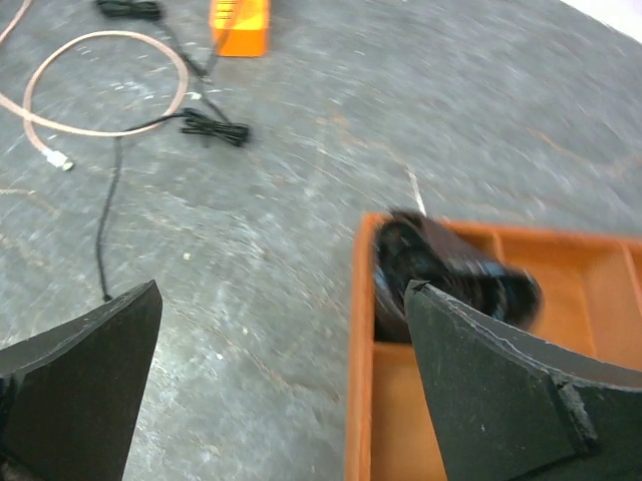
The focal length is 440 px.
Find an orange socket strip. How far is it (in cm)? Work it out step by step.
Position in the image: (246, 35)
Edges: (211, 28), (268, 28)
Size in pixels = 268 - 211 = 57 px
Physical size ≈ 5.2 cm
Depth = focal length * physical size / size in pixels = 440 * 5.2 / 57 = 40.1 cm
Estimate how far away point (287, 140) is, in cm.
37.3
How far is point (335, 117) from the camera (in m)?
0.39
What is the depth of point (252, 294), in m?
0.31
